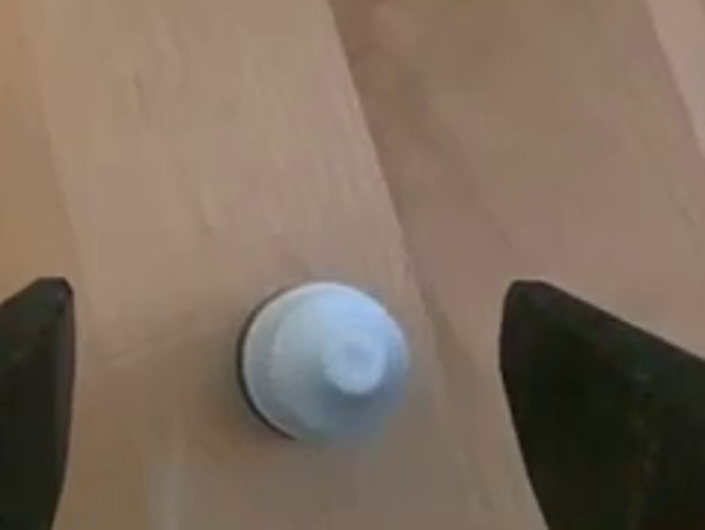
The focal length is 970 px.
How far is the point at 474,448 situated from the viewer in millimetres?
139

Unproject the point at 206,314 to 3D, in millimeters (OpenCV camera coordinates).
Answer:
(-21, 7, 134)

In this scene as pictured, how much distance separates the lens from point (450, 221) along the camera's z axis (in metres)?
0.14

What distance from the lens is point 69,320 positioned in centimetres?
9.9

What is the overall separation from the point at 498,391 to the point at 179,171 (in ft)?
0.18

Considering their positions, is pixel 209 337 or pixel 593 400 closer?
pixel 593 400

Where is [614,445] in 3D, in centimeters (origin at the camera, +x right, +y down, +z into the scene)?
(2.1, 1.5, 8.7)

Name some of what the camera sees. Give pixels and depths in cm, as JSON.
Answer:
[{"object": "whitish-grey cap", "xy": [328, 364], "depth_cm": 12.6}]

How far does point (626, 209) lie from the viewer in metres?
0.15

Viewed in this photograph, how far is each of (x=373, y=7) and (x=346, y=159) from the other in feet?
0.08

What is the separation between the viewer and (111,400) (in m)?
0.13

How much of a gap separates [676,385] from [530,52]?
0.08m

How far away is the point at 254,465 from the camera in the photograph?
0.13 metres

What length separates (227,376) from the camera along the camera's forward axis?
133mm

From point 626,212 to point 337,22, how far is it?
0.05 meters

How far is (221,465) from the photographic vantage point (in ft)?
0.43

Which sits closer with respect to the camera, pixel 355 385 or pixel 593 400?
pixel 593 400
